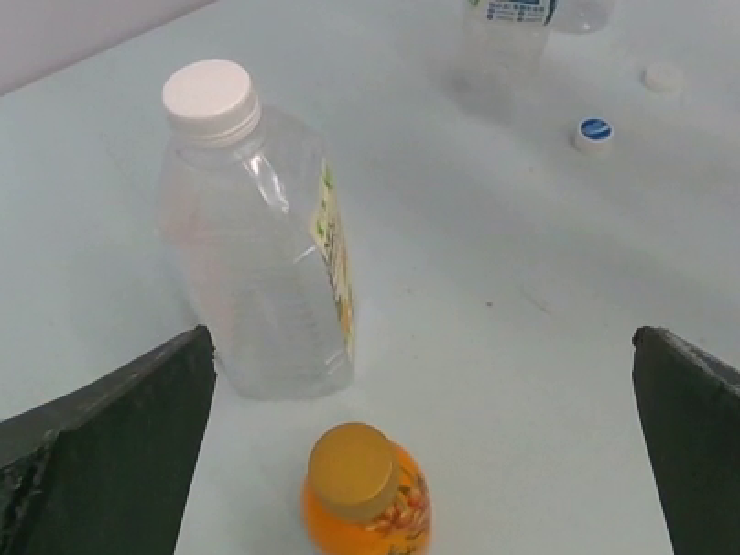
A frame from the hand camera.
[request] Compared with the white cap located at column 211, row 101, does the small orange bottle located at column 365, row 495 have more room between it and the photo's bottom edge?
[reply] No
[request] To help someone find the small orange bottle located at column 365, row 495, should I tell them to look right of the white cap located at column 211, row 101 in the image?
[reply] Yes
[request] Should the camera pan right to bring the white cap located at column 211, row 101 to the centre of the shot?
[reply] No
